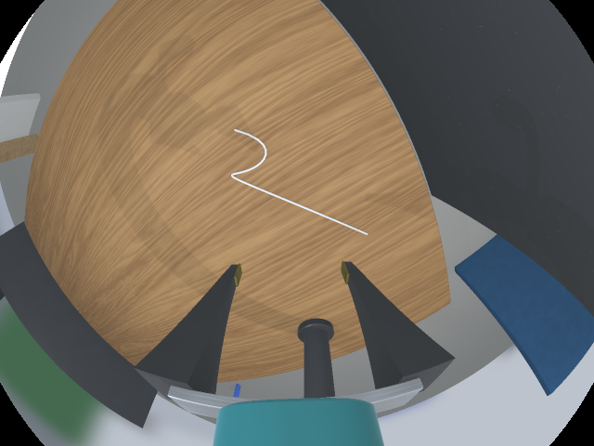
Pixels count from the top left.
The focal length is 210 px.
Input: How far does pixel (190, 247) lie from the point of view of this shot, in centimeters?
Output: around 39.2 cm
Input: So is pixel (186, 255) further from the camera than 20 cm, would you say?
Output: yes
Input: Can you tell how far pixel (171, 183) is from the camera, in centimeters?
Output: around 34.0 cm
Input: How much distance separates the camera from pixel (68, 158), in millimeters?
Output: around 304 mm
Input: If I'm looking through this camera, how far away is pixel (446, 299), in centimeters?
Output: around 44.8 cm
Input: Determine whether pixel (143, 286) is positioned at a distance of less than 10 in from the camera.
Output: no
